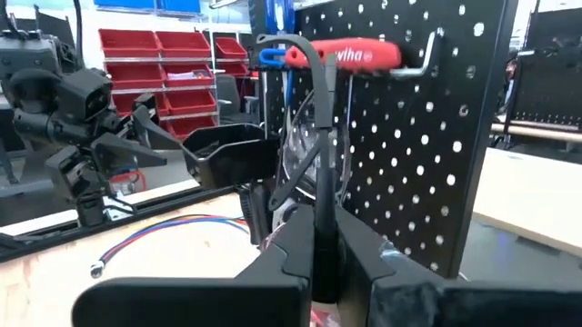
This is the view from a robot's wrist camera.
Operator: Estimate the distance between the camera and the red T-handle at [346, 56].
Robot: 23.9 centimetres
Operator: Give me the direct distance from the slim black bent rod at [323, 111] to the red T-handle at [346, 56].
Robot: 16.4 centimetres
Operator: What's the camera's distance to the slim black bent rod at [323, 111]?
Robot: 9.5 centimetres
